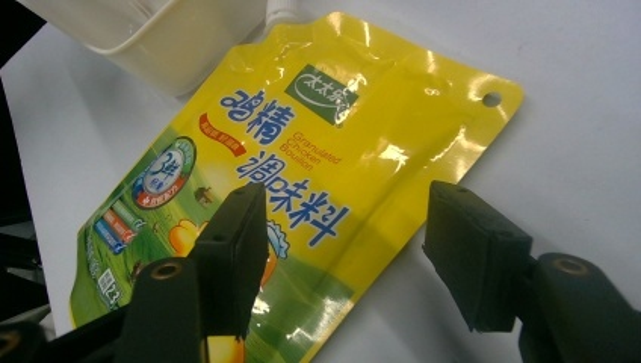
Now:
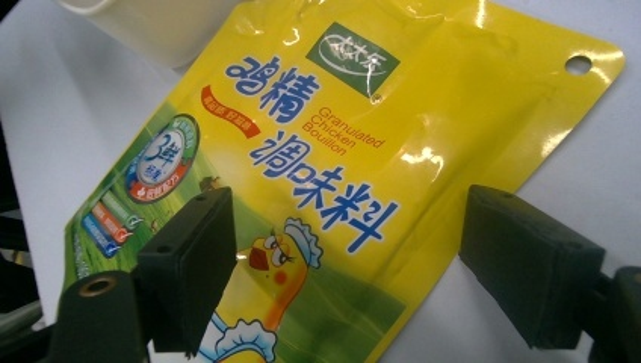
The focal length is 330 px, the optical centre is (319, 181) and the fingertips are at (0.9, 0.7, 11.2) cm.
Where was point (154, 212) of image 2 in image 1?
[156, 216]
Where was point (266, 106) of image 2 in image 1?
[252, 131]
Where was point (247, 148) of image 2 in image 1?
[234, 165]
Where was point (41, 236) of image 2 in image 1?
[51, 241]
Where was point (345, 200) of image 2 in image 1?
[308, 205]
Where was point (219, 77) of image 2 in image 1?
[215, 107]
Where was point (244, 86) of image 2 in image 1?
[234, 114]
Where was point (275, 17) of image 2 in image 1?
[263, 58]
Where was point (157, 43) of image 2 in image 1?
[164, 76]
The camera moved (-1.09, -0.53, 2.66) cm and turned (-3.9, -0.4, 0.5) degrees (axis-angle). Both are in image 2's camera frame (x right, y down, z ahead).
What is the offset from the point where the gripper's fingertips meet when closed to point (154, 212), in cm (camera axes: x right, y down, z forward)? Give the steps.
In image 1: (156, 216)
Lens distortion: small
Corrected for the turn = (156, 216) rotated by (3.9, 0.4, -0.5) degrees = (160, 195)
Disparity in y = 195 - 212 = -17 px
Pixels from centre = 195 - 181 = 14 px
Depth = (focal length · move down - pixels from centre · move ahead) / disparity = (330 · (-0.53) - 14 · 2.66) / (-17) = (-174.9 - 37.24) / (-17) = -212.14 / (-17) = 12.5 cm
Right of the camera = (x - centre x) · depth / focal length = (154 - 319) · 12.5 / 330 = -6.2 cm
Down from the camera = (y - centre y) · depth / focal length = (212 - 181) · 12.5 / 330 = 1.2 cm
Offset = (right, down, depth) - fingertips = (-6.2, 1.2, 12.5) - (0.9, 0.7, 11.2) = (-7.1, 0.5, 1.3) cm
Between the fingers? no
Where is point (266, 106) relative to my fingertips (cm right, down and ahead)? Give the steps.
In image 1: (252, 131)
Lens distortion: small
Corrected for the turn = (252, 131) rotated by (3.9, 0.4, -0.5) degrees = (253, 108)
Disparity in x = 253 - 266 = -13 px
Pixels from centre = 253 - 319 = -66 px
Depth = (focal length · move right - pixels from centre · move ahead) / disparity = (330 · (-1.09) - (-66) · 2.66) / (-13) = (-359.7 - (-175.56)) / (-13) = -184.14 / (-13) = 14.2 cm
Right of the camera = (x - centre x) · depth / focal length = (266 - 319) · 14.2 / 330 = -2.3 cm
Down from the camera = (y - centre y) · depth / focal length = (106 - 181) · 14.2 / 330 = -3.2 cm
Offset = (right, down, depth) - fingertips = (-2.3, -3.2, 14.2) - (0.9, 0.7, 11.2) = (-3.2, -3.9, 3.0) cm
Between the fingers? no
